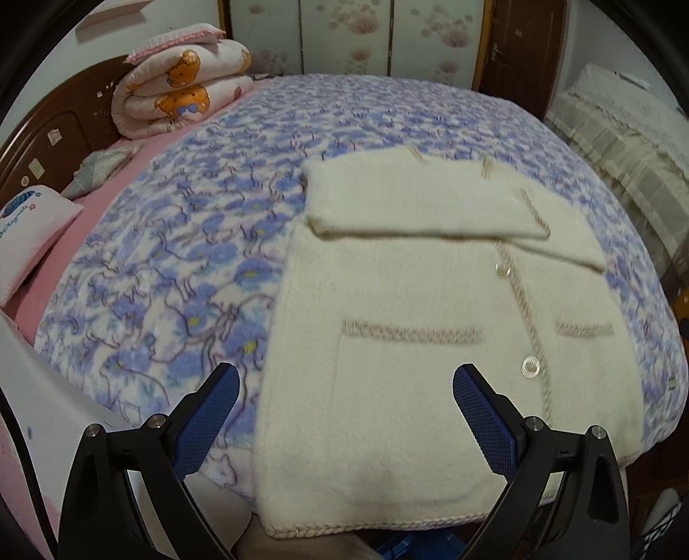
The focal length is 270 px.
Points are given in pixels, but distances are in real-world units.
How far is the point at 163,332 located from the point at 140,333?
0.042 m

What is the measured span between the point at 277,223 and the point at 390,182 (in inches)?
7.75

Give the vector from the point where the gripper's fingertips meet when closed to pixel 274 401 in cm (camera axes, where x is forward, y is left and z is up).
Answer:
(9.1, 6.2, -6.4)

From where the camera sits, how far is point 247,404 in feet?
0.749

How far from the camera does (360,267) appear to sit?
1.022 ft

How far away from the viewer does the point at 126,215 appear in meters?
0.403

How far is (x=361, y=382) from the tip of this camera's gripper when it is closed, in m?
0.116

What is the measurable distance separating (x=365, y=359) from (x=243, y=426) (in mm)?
135

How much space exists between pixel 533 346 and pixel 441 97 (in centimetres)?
120.2

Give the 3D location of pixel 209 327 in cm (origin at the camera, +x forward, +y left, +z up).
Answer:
(26.9, 14.9, -3.9)

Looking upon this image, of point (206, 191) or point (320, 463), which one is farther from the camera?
point (206, 191)

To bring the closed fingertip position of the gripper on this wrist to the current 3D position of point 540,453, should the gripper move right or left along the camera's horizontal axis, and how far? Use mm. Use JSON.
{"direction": "right", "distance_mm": 56}

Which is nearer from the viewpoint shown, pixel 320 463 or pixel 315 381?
pixel 320 463

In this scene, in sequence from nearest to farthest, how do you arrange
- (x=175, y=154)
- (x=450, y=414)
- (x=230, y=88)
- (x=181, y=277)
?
1. (x=450, y=414)
2. (x=181, y=277)
3. (x=175, y=154)
4. (x=230, y=88)

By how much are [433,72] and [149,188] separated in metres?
2.163

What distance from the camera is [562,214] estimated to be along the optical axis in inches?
15.23

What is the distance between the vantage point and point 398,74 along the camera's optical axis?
61.13 inches

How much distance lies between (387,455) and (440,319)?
14.9 centimetres

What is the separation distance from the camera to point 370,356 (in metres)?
0.247

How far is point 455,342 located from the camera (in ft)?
0.830

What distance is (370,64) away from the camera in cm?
152.0

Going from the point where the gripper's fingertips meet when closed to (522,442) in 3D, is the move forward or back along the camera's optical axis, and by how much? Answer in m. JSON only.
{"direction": "back", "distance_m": 0.074}

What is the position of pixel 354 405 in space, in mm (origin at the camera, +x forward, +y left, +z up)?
(223, -10, -101)

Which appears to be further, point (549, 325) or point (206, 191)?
point (206, 191)

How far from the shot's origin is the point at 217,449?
0.660ft

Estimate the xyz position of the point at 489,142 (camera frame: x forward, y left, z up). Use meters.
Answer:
(0.574, -0.410, 0.420)

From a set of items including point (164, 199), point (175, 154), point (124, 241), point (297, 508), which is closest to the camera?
point (297, 508)
